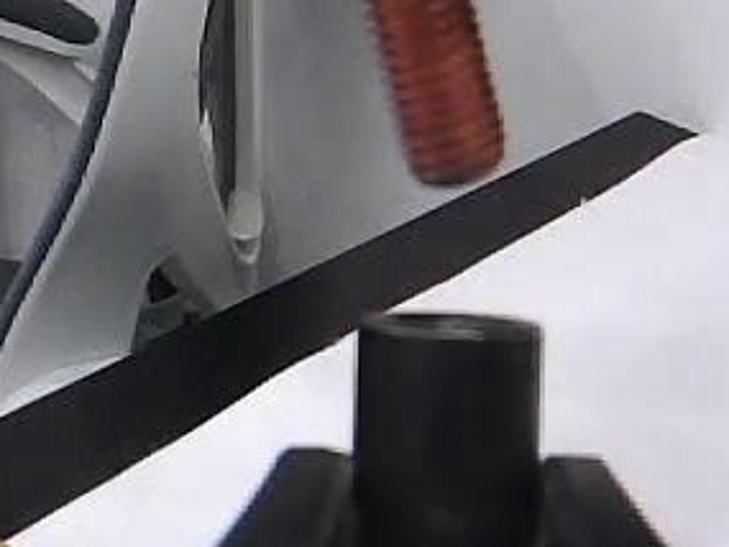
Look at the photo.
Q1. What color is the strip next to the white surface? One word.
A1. Black

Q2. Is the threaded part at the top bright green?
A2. No, it's reddish-brown

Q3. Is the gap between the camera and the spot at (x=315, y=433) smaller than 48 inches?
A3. yes

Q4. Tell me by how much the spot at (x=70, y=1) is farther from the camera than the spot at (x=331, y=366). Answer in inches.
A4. 24.6 inches

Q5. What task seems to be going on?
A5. Possibly lining up a threaded rod and a cylinder

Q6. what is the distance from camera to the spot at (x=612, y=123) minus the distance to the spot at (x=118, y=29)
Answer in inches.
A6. 9.4 inches

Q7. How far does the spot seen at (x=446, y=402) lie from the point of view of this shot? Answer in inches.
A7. 4.3 inches

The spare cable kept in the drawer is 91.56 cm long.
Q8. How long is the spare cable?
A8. 91.56 cm

